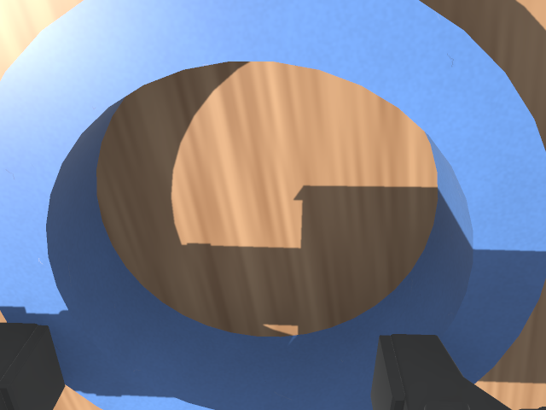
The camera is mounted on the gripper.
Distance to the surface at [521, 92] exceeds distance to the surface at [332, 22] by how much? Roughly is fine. 27 mm.
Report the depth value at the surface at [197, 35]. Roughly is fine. 68 mm.
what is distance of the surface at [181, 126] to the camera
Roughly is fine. 100 mm.
